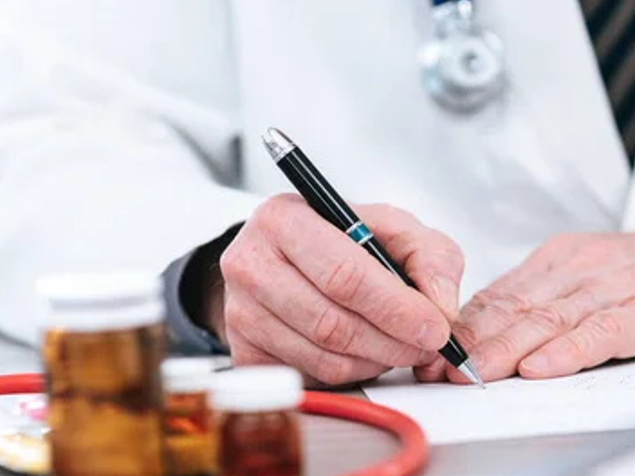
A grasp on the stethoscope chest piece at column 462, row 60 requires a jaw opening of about 0.05 m.
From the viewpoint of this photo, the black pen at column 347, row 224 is 0.84 m away.
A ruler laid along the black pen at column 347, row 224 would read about 0.14 m.
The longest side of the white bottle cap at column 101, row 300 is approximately 0.04 m.
